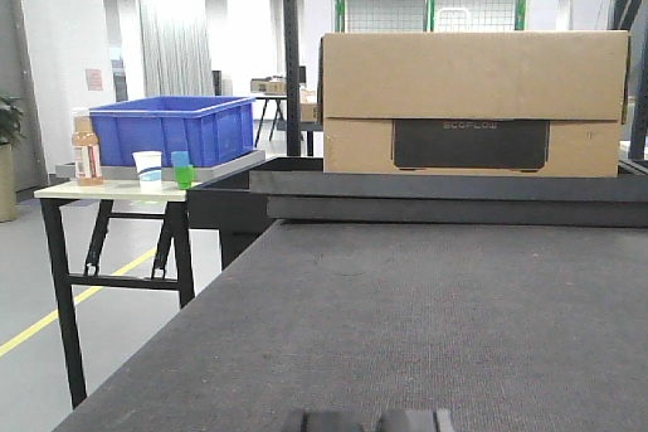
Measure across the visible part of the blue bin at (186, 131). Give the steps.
True span ≈ 46.3 cm
Opposite edges: (94, 131), (252, 131)
Span in pixels = 252 − 94 = 158 px
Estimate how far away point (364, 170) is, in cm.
104.3
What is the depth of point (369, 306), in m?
0.655
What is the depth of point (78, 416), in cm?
45.3
